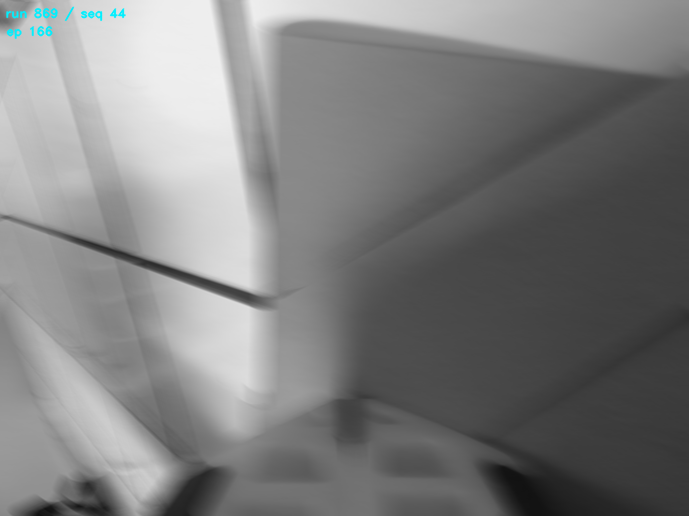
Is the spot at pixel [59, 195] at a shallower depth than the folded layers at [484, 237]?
No
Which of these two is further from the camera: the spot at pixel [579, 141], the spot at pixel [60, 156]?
The farther one is the spot at pixel [60, 156].
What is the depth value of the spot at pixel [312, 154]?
Estimated at 7.7 cm.
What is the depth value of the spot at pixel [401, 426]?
It's about 7.5 cm away.
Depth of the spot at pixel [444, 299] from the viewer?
Somewhere near 6.8 cm.
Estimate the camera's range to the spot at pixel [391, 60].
Around 6.1 cm.
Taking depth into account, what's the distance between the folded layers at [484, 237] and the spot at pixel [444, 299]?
Around 1.3 cm, point to point.
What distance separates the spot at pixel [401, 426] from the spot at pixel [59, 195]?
Approximately 21.7 cm.
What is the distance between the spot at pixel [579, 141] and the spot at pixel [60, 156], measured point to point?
approx 21.4 cm
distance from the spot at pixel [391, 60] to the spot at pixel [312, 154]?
Approximately 2.3 cm.
